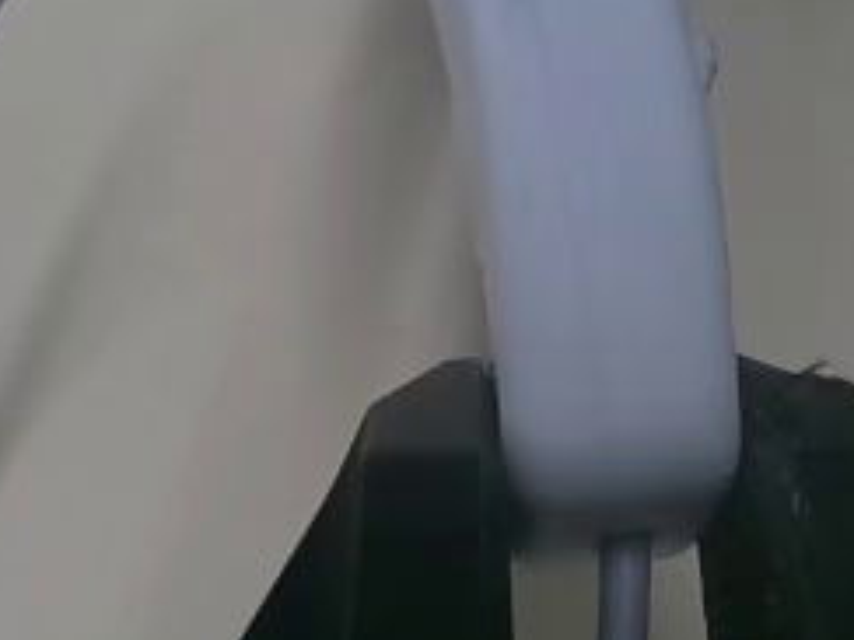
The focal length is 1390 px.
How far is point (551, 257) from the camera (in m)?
0.076
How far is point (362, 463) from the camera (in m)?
0.080
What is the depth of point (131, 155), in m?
0.184
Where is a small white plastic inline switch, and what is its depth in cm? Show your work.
Pixel: (575, 57)
Opposite edges: (466, 160), (704, 120)
Apparent size = sqrt((704 - 466)**2 + (160 - 120)**2) = 241 px
Actual size ~ 1.4 cm
Depth = focal length * actual size / apparent size = 1390 * 1.4 / 241 = 8.1 cm
